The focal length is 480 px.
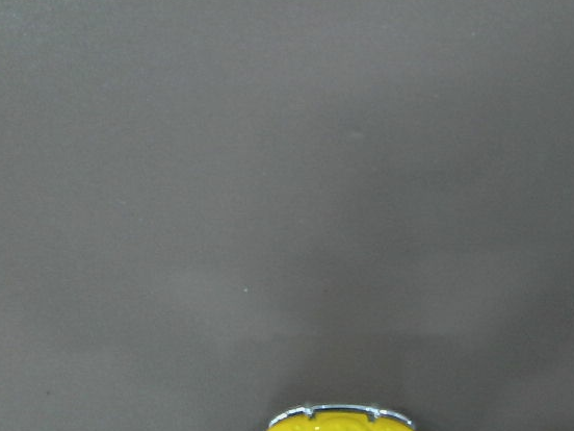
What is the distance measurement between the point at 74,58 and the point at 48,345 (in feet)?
0.315

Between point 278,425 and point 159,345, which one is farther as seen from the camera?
point 159,345

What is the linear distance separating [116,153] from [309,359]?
0.309 feet

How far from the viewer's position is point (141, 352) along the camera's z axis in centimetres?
16.4

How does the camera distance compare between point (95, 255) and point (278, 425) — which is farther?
point (95, 255)

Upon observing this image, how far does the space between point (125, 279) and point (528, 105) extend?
14.7cm

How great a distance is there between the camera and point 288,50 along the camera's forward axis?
6.35 inches

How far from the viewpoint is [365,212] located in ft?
0.527

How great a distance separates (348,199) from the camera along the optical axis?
0.161 m

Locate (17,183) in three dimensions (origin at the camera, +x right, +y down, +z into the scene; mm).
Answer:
(-90, -11, 165)

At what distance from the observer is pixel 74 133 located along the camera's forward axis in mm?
164

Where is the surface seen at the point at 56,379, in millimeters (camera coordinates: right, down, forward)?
(-77, 55, 165)

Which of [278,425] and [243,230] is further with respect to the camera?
[243,230]

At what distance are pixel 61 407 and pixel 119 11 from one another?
13.4cm

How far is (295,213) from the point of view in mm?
161

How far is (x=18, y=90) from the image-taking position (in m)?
0.164

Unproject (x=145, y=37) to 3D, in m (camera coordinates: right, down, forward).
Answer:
(-0.047, -0.059, 0.163)

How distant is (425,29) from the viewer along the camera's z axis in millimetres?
160

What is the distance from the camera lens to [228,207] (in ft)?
0.532

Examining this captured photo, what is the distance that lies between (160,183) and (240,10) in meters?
0.063

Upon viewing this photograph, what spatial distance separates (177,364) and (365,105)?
0.107 meters
